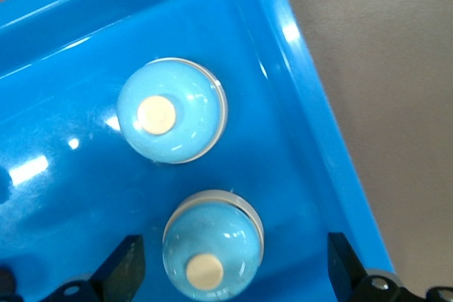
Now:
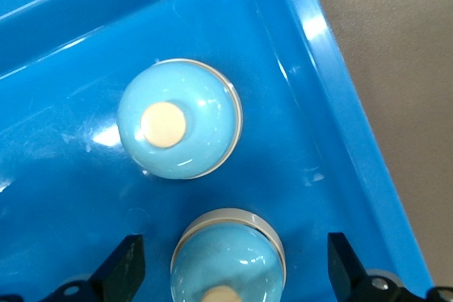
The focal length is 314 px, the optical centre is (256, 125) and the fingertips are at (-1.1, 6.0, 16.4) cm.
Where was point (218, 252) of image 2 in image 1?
[204, 226]
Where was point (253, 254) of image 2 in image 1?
[235, 229]
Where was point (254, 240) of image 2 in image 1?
[236, 217]
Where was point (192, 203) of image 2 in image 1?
[183, 185]
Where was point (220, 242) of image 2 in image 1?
[206, 218]
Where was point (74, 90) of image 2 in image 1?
[78, 83]
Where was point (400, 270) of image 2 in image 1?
[363, 254]
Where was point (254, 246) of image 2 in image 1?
[236, 222]
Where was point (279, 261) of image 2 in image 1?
[258, 236]
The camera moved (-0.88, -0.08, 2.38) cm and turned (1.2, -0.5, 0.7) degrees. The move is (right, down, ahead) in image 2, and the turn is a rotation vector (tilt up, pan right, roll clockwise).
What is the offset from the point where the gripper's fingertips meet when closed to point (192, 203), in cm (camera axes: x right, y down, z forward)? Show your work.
Match in image 1: (183, 185)
Lens distortion: small
With the camera's turn undone = (183, 185) rotated by (-1.2, 0.5, -0.7) degrees = (186, 193)
Shift in y = 193 − 203 = -10 px
Pixels from centre = 193 − 125 = 68 px
Depth = (focal length × move down − pixels from centre × move ahead) ÷ shift = (314 × (-0.08) − 68 × 2.38) ÷ (-10) = (-25.12 − 161.84) ÷ (-10) = -186.96 ÷ (-10) = 18.7 cm
Right of the camera = (x − centre x) × depth ÷ focal length = (192 − 256) × 18.7 ÷ 314 = -3.8 cm
Down from the camera = (y − centre y) × depth ÷ focal length = (203 − 125) × 18.7 ÷ 314 = 4.6 cm
Offset = (right, down, depth) − fingertips = (-3.8, 4.6, 18.7) − (-1.1, 6.0, 16.4) = (-2.7, -1.4, 2.3) cm
Between the fingers? no
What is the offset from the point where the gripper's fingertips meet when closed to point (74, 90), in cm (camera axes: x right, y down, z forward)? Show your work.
Match in image 1: (78, 83)
Lens distortion: small
With the camera's turn undone = (78, 83) rotated by (-1.2, 0.5, -0.7) degrees = (82, 92)
Shift in x = 82 − 74 = 8 px, too small to triangulate
Depth by eye ≈ 17.5 cm
Right of the camera = (x − centre x) × depth ÷ focal length = (74 − 256) × 17.5 ÷ 314 = -10.1 cm
Down from the camera = (y − centre y) × depth ÷ focal length = (90 − 125) × 17.5 ÷ 314 = -2.0 cm
Offset = (right, down, depth) − fingertips = (-10.1, -2.0, 17.5) − (-1.1, 6.0, 16.4) = (-9.0, -8.0, 1.1) cm
Between the fingers? no
